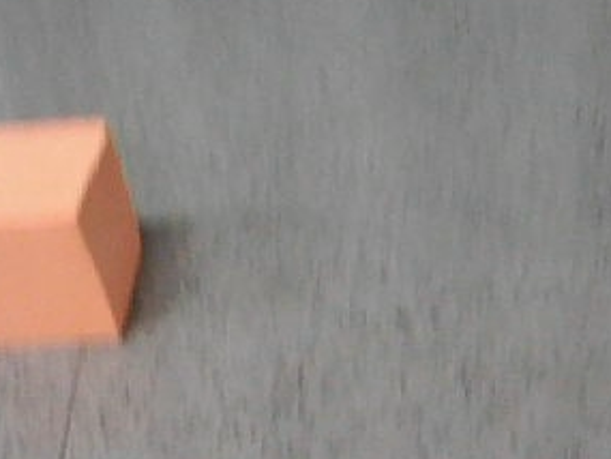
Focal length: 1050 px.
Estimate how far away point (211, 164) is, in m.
0.48
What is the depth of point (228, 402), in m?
0.38
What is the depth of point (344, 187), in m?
0.46
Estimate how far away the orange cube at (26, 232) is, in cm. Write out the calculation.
True size ≈ 8.4 cm
Opposite edges: (20, 124), (33, 344)
Size in pixels = sqrt((33 - 20)^2 + (344 - 124)^2) = 220 px
Distance = focal length * true size / size in pixels = 1050 * 8.4 / 220 = 40.1 cm
